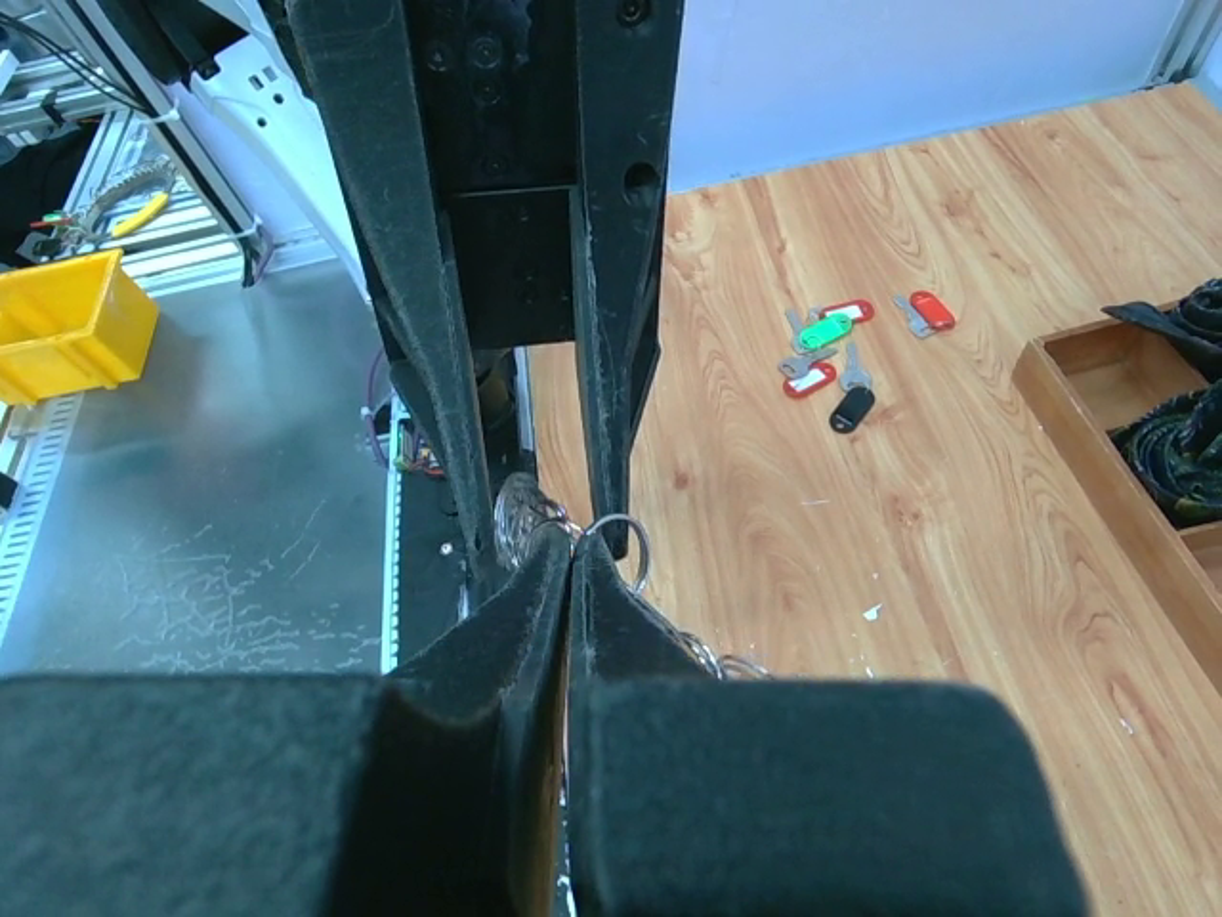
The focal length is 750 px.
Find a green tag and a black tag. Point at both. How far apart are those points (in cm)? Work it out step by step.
Green tag: pixel (829, 329), depth: about 64.9 cm
Black tag: pixel (854, 405), depth: about 60.4 cm
Gap in the image plane: about 7.0 cm
Depth gap = 64.9 - 60.4 = 4.5 cm
Straight-line distance = sqrt(gap in the image plane^2 + depth gap^2) = sqrt(7.0^2 + 4.5^2) = 8.3 cm
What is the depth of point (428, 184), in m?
0.15
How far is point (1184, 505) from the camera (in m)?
0.46
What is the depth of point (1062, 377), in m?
0.54
